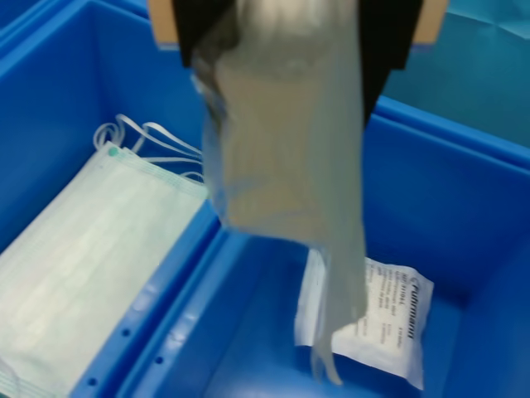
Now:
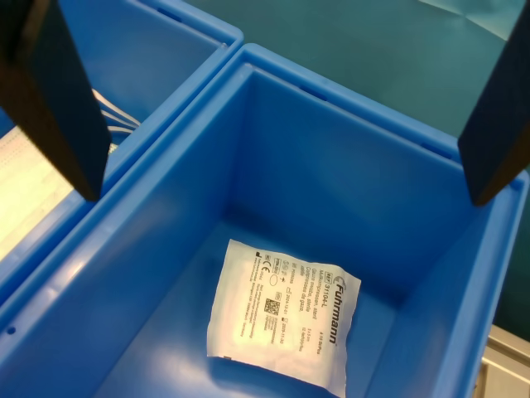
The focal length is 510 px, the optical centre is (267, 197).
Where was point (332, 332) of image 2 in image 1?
[410, 328]
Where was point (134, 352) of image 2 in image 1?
[224, 361]
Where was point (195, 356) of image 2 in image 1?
[279, 360]
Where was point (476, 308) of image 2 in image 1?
out of view
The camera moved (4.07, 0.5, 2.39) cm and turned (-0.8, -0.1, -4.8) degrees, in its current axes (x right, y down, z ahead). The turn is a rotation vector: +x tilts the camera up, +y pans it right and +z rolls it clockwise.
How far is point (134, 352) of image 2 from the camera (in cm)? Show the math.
Match in image 1: (224, 361)
Lens distortion: small
With the camera's turn undone = (224, 361) rotated by (0.8, 0.1, 4.8) degrees = (212, 349)
Disparity in x = 212 - 134 = 78 px
Pixels from centre = 212 - 267 = -55 px
Depth = (focal length · move right - pixels from centre · move ahead) / disparity = (510 · 4.07 - (-55) · 2.39) / 78 = (2075.7 - (-131.45)) / 78 = 2207.15 / 78 = 28.3 cm
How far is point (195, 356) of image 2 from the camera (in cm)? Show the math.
Match in image 1: (279, 360)
Lens distortion: small
With the camera's turn undone = (279, 360) rotated by (0.8, 0.1, 4.8) degrees = (267, 353)
Disparity in x = 267 - 195 = 72 px
Pixels from centre = 267 - 267 = 0 px
Depth = (focal length · move right - pixels from centre · move ahead) / disparity = (510 · 4.07 - 0 · 2.39) / 72 = (2075.7 - 0) / 72 = 2075.7 / 72 = 28.8 cm
